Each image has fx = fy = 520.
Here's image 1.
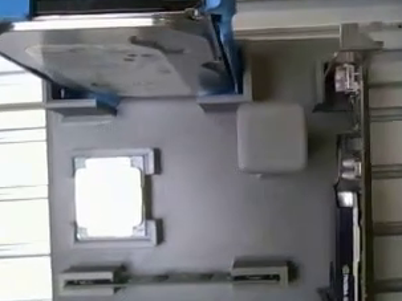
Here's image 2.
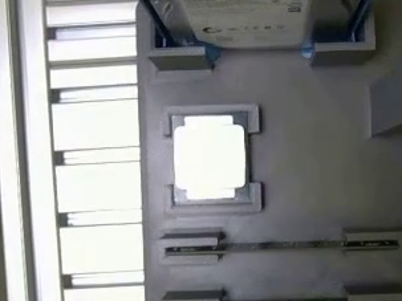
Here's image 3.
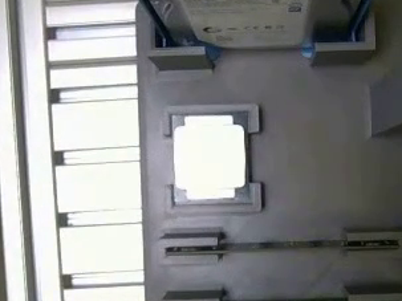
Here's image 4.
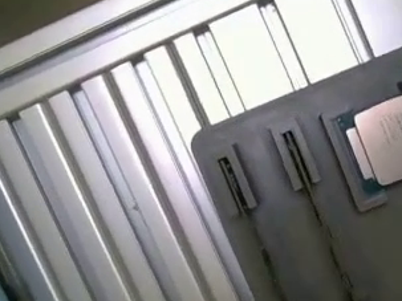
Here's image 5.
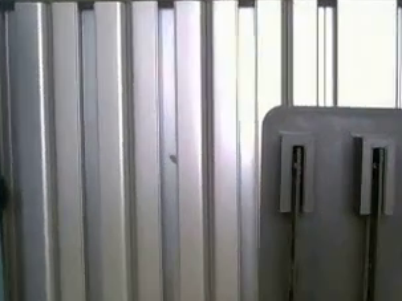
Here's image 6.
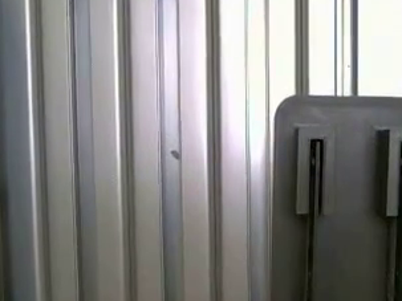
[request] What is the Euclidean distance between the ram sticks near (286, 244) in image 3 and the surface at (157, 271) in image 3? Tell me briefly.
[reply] My estimate is 8.3 centimetres.
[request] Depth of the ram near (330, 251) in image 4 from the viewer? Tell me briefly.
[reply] I'd say 28.6 centimetres.
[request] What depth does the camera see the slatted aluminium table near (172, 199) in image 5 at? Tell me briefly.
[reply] I'd say 27.0 centimetres.
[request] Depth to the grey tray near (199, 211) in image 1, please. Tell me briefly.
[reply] The depth is 35.1 centimetres.
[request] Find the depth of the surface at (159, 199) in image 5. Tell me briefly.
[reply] 27.0 centimetres, roughly.
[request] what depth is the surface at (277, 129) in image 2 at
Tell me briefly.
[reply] Its depth is about 32.2 centimetres.
